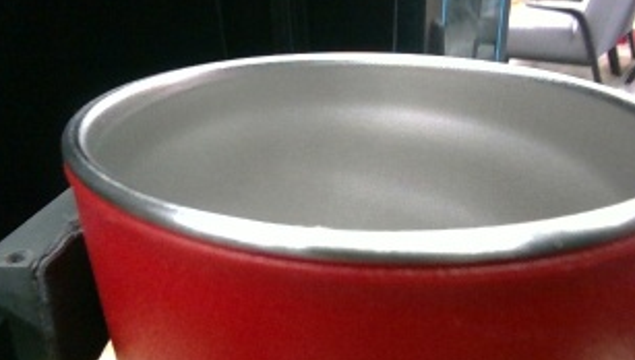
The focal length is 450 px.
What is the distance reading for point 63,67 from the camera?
2.990 feet

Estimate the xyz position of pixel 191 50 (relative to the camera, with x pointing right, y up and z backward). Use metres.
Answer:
(-0.322, 0.331, -1.125)

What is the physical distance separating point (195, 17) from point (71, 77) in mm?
338

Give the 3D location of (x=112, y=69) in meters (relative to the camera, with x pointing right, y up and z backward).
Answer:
(-0.461, 0.250, -0.989)

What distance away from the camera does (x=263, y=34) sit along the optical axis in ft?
4.195

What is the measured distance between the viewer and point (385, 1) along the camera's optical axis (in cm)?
107.6

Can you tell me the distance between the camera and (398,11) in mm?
1134

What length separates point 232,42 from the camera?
1210 millimetres

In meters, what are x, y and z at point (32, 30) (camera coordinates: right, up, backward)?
(-0.560, 0.294, -0.850)

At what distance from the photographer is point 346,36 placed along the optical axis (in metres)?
1.188

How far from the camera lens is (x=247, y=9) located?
1.215m

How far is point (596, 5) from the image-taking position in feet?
8.437

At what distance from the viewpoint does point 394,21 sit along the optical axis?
108.7 centimetres

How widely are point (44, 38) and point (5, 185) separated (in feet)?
1.013
